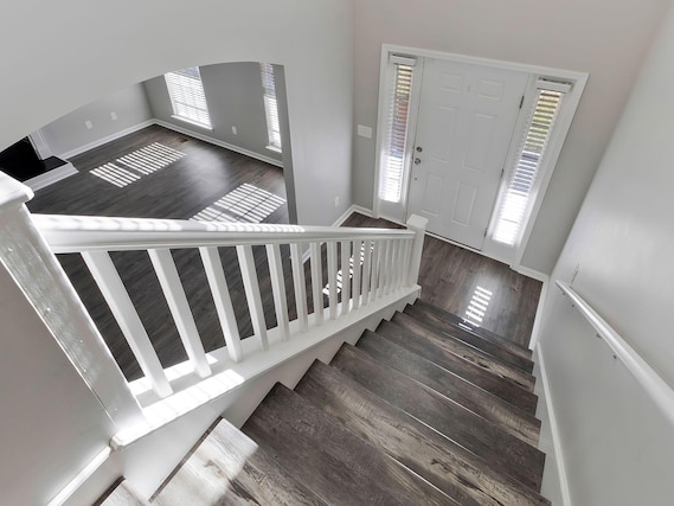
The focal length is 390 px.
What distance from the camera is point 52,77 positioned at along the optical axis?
159cm

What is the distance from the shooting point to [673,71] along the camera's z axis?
206 centimetres

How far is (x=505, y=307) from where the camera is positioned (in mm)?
3951

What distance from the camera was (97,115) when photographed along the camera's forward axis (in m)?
6.07

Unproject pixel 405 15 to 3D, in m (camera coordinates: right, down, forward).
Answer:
(0.61, -2.11, 3.49)

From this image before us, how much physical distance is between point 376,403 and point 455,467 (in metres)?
0.40

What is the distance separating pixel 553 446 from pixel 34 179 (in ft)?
21.3

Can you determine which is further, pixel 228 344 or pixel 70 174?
pixel 70 174

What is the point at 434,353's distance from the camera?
2657mm

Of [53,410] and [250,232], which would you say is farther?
[250,232]

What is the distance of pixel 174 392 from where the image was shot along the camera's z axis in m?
1.15

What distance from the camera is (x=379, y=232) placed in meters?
2.29

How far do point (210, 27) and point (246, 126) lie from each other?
3728 millimetres

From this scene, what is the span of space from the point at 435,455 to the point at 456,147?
3.17m

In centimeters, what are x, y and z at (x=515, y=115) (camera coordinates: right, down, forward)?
(160, -123, 354)

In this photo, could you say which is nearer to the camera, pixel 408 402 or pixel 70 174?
pixel 408 402

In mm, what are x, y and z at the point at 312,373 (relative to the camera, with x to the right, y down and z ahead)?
(-119, 570, 1836)

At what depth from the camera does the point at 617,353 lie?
130cm

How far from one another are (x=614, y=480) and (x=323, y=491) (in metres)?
0.92

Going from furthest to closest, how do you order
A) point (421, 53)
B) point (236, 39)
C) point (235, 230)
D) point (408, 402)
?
point (421, 53)
point (236, 39)
point (408, 402)
point (235, 230)

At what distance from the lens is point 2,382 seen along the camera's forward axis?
0.65m

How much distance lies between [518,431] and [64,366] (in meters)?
2.09

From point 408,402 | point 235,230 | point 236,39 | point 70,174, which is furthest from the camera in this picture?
point 70,174
